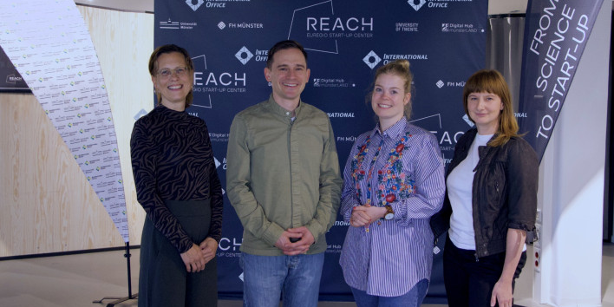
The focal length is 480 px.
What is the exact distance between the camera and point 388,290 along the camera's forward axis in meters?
1.90

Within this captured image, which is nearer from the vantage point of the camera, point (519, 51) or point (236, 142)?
point (236, 142)

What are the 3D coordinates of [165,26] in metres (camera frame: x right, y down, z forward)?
(-1.10, -0.98, 3.69)

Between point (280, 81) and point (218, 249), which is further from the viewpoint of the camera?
point (218, 249)

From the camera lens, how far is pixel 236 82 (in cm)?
374

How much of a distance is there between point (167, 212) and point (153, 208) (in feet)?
0.18

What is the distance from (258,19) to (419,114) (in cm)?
147

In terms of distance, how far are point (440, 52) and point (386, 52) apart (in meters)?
0.42

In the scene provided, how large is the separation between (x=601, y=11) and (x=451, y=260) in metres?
2.98

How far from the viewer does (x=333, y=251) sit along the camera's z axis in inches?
150

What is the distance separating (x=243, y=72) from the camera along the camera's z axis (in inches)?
147

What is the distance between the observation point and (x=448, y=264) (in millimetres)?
1999

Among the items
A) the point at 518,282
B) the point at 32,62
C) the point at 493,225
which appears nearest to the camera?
the point at 493,225

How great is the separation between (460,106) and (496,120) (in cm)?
181

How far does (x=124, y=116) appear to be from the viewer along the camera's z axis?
18.1 feet

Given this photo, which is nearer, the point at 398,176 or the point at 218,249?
the point at 398,176

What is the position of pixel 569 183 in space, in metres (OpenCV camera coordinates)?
(2.09, 0.24, 3.76)

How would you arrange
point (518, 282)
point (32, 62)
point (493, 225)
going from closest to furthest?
point (493, 225), point (32, 62), point (518, 282)

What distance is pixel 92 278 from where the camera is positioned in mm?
4547

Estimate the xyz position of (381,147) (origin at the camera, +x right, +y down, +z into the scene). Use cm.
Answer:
(32, -2, 203)

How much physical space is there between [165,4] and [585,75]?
3354 millimetres

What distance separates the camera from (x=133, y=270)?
492 cm

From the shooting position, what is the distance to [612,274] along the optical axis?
4.89 meters
